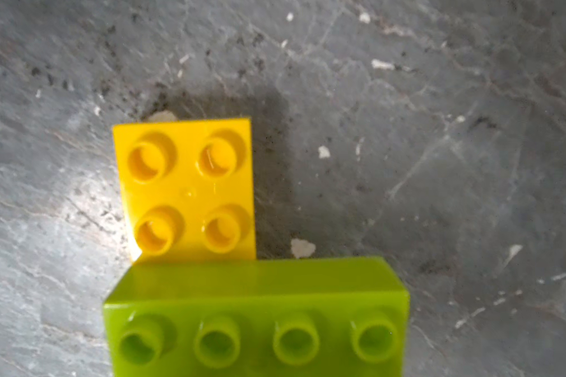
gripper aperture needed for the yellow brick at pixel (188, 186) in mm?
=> 31
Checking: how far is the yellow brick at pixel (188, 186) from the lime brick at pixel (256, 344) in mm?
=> 37
